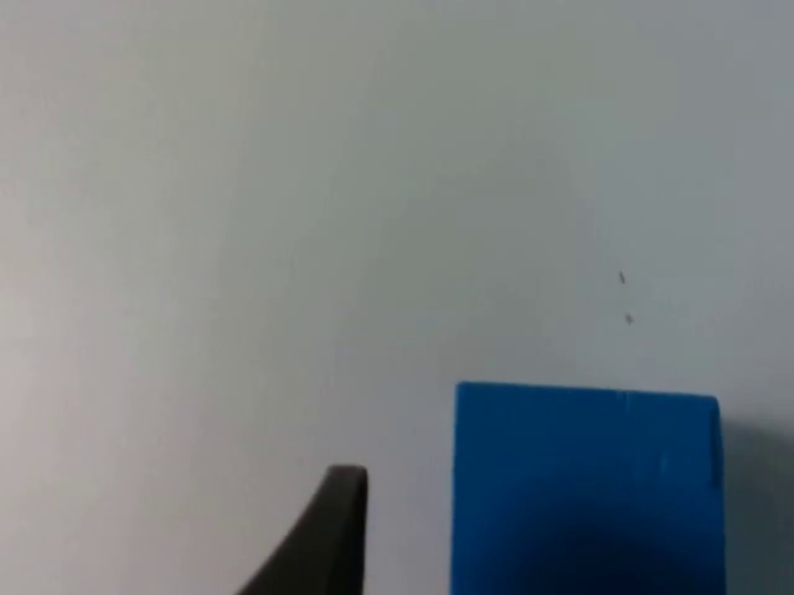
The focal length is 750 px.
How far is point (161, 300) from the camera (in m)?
0.215
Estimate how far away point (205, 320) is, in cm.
21.2
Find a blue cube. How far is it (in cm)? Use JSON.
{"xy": [584, 490], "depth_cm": 13.7}
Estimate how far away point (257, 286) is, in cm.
21.1
